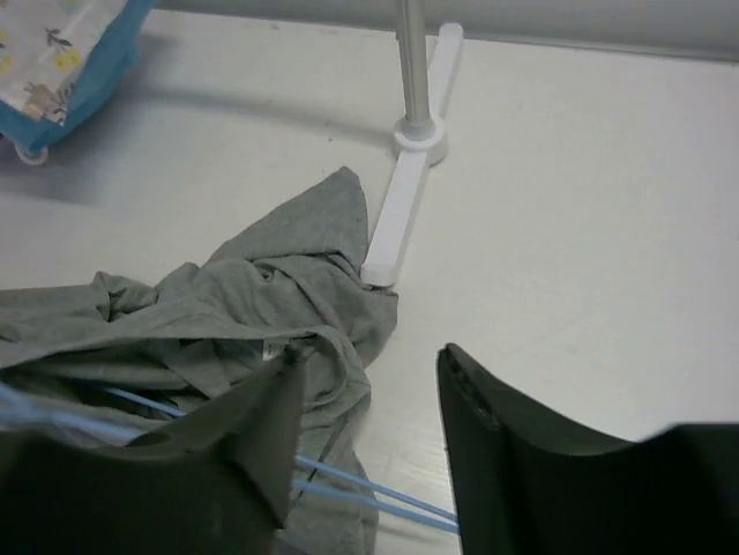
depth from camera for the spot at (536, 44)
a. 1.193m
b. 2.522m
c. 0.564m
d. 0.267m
c
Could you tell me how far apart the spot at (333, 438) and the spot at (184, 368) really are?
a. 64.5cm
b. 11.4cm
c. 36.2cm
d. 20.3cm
b
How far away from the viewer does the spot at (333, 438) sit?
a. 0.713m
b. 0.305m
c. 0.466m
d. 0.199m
b
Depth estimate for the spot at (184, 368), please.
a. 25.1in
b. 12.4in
b
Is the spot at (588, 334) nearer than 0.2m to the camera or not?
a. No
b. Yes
a
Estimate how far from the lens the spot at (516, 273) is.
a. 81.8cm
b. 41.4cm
b
